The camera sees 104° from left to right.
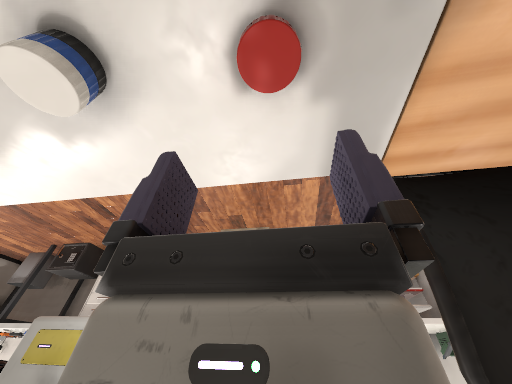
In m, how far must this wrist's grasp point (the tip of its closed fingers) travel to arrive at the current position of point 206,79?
0.12

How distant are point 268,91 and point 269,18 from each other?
0.05m

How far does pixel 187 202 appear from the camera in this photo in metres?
0.13

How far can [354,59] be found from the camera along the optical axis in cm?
17.7

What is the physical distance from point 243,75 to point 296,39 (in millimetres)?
50

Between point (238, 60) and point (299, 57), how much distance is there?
0.05 m

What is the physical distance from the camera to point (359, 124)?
22.5cm

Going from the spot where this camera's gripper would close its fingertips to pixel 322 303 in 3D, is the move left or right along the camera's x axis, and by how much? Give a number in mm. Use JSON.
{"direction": "right", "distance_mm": 17}

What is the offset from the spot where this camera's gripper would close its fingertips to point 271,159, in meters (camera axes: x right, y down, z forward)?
(0.020, -0.026, 0.137)

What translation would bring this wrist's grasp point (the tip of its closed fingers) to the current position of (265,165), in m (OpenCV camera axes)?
(0.013, -0.019, 0.146)

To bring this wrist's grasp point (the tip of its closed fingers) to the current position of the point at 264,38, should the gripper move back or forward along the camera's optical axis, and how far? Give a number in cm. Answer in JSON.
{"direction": "forward", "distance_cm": 2.4}

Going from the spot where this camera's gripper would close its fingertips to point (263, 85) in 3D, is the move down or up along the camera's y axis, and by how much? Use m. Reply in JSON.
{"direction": "up", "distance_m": 0.079}

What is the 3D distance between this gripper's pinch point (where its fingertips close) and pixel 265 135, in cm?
12.0

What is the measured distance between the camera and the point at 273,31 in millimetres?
151

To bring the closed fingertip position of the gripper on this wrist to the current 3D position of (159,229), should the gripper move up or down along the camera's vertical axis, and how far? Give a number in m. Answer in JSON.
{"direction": "down", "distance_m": 0.036}

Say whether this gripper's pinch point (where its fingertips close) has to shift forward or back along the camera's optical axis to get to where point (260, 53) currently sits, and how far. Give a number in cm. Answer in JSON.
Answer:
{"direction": "forward", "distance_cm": 3.2}

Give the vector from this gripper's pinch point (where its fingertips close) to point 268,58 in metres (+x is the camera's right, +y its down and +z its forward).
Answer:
(0.010, -0.093, 0.035)

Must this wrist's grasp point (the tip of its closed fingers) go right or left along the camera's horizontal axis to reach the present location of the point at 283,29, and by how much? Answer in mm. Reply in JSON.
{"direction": "right", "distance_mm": 20}

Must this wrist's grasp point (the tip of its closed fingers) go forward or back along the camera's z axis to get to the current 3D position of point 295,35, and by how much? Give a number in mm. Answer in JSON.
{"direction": "forward", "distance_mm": 23}

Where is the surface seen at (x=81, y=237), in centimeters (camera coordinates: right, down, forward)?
(-186.4, 48.6, 213.2)
